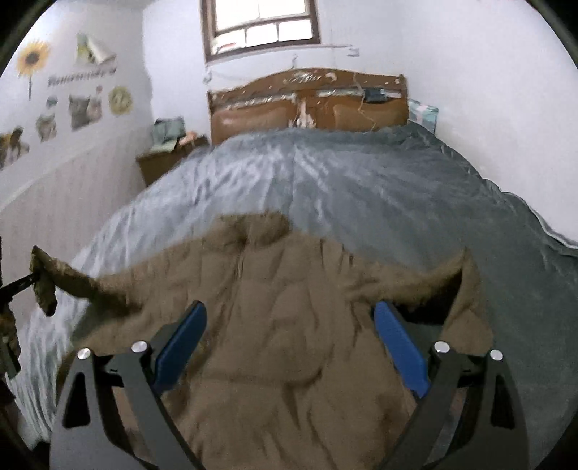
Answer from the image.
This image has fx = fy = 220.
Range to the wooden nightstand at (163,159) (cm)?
171.2 cm
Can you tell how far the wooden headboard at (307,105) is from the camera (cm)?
162.1 cm
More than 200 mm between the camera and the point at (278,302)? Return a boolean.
true
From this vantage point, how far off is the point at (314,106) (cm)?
161.7 cm
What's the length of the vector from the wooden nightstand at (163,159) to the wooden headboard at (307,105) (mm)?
1367 mm
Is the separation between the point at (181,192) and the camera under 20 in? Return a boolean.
false
